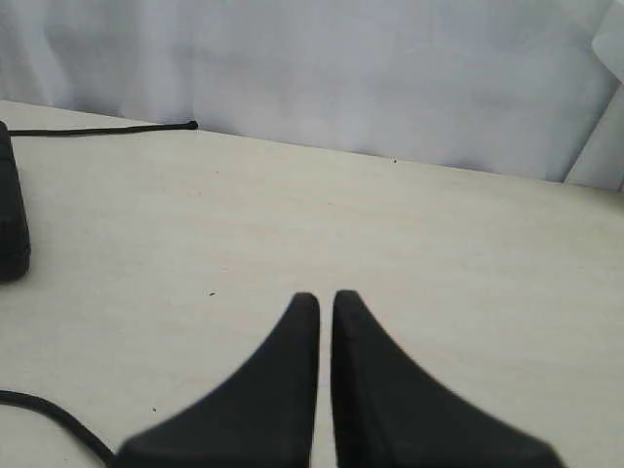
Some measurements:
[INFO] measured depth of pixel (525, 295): 48 cm.
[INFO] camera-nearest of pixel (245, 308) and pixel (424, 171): Pixel (245, 308).
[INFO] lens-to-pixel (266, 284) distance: 44 cm.
